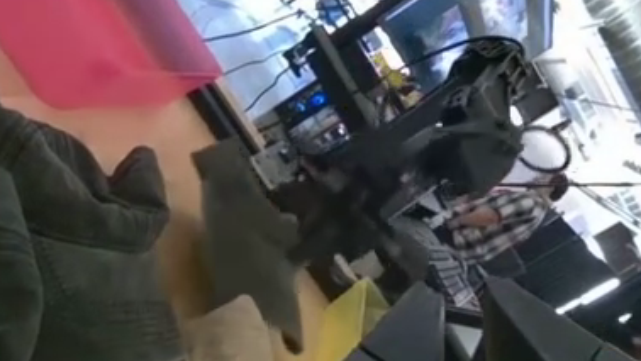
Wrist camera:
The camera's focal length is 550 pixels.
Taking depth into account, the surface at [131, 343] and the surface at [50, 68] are 24 cm apart.
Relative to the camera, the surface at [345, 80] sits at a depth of 118 cm.
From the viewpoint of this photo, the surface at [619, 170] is 450 cm away.
